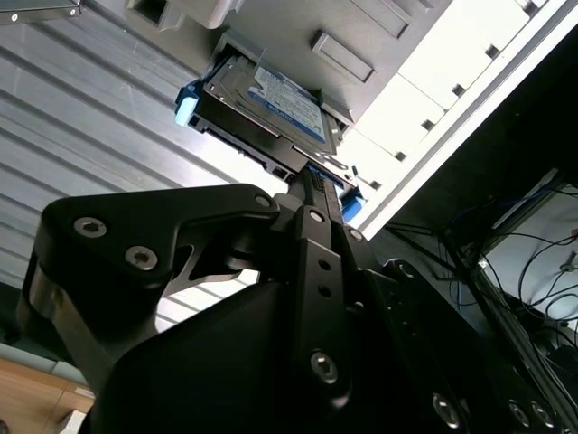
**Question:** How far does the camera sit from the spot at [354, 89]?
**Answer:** About 32.1 cm.

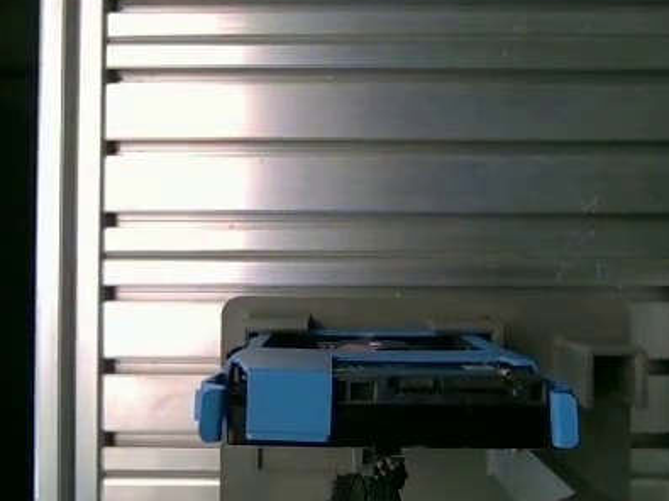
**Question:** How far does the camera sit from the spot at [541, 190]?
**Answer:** About 36.4 cm.

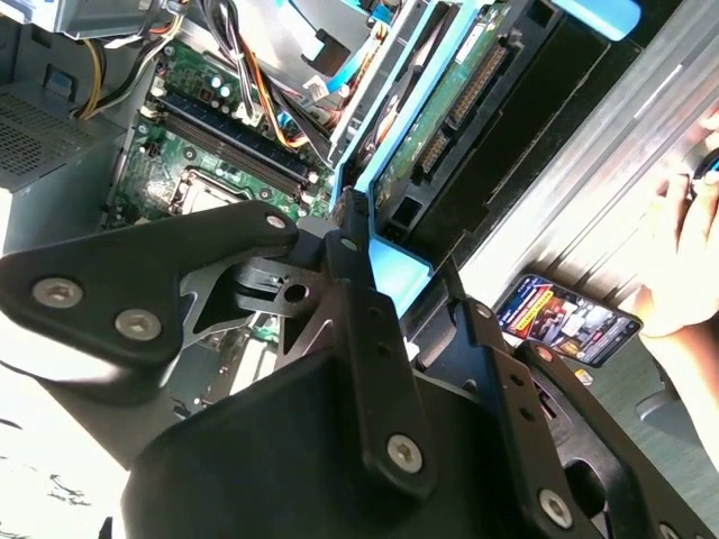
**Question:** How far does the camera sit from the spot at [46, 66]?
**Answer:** About 37.4 cm.

